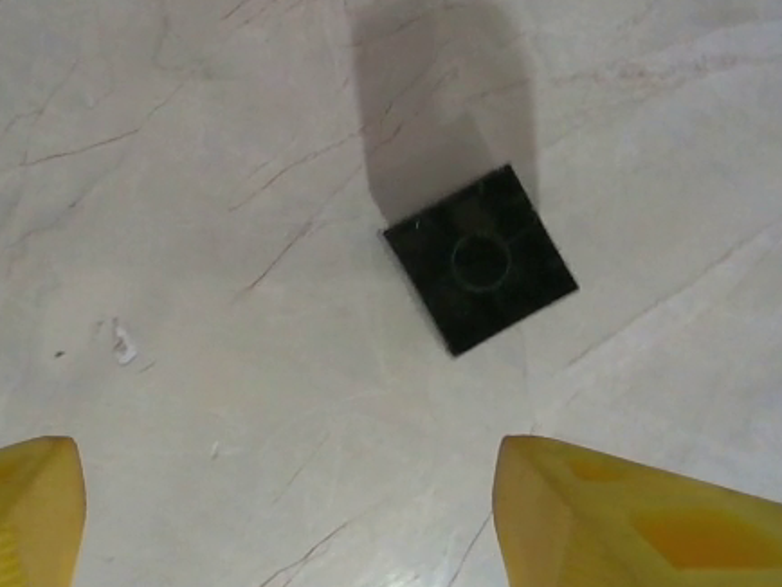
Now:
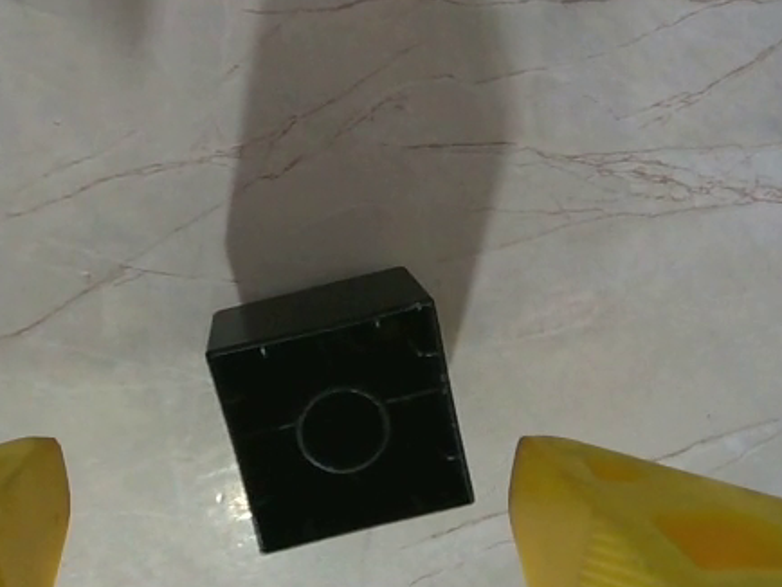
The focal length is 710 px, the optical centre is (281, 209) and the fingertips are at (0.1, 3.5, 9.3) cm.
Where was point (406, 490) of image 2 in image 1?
[533, 293]
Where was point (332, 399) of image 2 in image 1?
[467, 244]
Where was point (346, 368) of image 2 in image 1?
[471, 221]
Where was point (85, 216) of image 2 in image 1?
[277, 197]
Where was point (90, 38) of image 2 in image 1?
[256, 88]
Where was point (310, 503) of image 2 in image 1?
[472, 317]
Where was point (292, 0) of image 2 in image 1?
[370, 32]
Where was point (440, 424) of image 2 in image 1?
[542, 244]
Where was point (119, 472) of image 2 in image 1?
[341, 366]
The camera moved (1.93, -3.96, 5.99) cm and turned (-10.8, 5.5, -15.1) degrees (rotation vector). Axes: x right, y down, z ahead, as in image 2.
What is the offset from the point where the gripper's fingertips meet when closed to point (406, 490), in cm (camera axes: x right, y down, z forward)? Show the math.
Match in image 1: (533, 293)
Lens distortion: small
With the camera's turn undone = (533, 293) rotated by (10.8, -5.5, 15.1) degrees = (445, 211)
Parallax in y = 211 - 490 = -279 px
Pixels from centre = 211 - 209 = 2 px
Depth = (focal length · move down - pixels from centre · move ahead) / parallax = (710 · (-3.96) - 2 · 5.99) / (-279) = (-2811.6 - 11.98) / (-279) = -2823.58 / (-279) = 10.1 cm
Right of the camera = (x - centre x) · depth / focal length = (406 - 281) · 10.1 / 710 = 1.8 cm
Down from the camera = (y - centre y) · depth / focal length = (490 - 209) · 10.1 / 710 = 4.0 cm
Offset = (right, down, depth) - fingertips = (1.8, 4.0, 10.1) - (0.1, 3.5, 9.3) = (1.7, 0.5, 0.8) cm
Would the fingertips close on that exact spot? maybe
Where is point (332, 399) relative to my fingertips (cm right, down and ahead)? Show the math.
Match in image 1: (467, 244)
Lens distortion: small
With the camera's turn undone = (467, 244) rotated by (10.8, -5.5, 15.1) degrees = (399, 149)
Parallax in y = 149 - 399 = -250 px
Pixels from centre = 149 - 209 = -60 px
Depth = (focal length · move down - pixels from centre · move ahead) / parallax = (710 · (-3.96) - (-60) · 5.99) / (-250) = (-2811.6 - (-359.4)) / (-250) = -2452.2 / (-250) = 9.8 cm
Right of the camera = (x - centre x) · depth / focal length = (332 - 281) · 9.8 / 710 = 0.7 cm
Down from the camera = (y - centre y) · depth / focal length = (399 - 209) · 9.8 / 710 = 2.6 cm
Offset = (right, down, depth) - fingertips = (0.7, 2.6, 9.8) - (0.1, 3.5, 9.3) = (0.6, -0.9, 0.5) cm
Would the fingertips close on that exact spot? maybe
